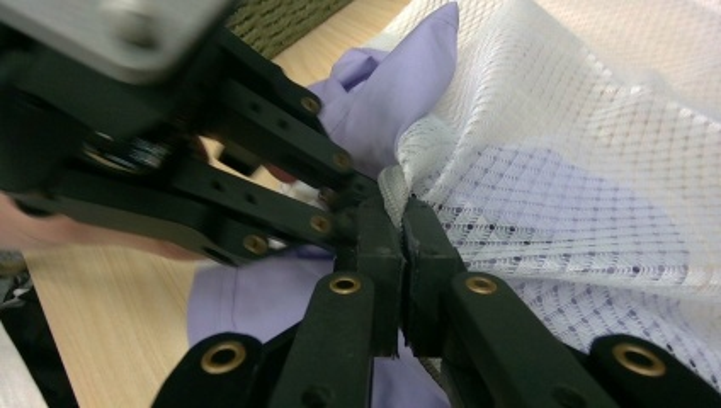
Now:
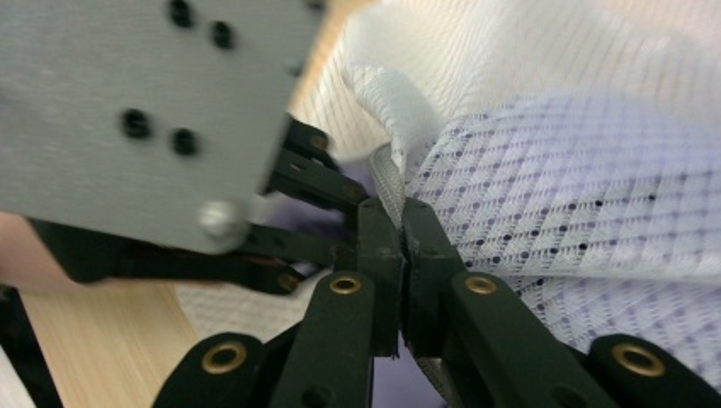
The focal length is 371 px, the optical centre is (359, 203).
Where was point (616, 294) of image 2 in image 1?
[603, 309]
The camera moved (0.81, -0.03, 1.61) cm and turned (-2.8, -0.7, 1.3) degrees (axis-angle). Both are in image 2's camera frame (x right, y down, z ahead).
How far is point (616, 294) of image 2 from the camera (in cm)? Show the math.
In image 1: (603, 309)
Lens distortion: small
Without the rotation = (603, 309) rotated by (2.8, 0.7, -1.3) degrees = (609, 285)
Disparity in y = 285 − 294 = -9 px, too small to triangulate
Estimated depth ≈ 14.1 cm
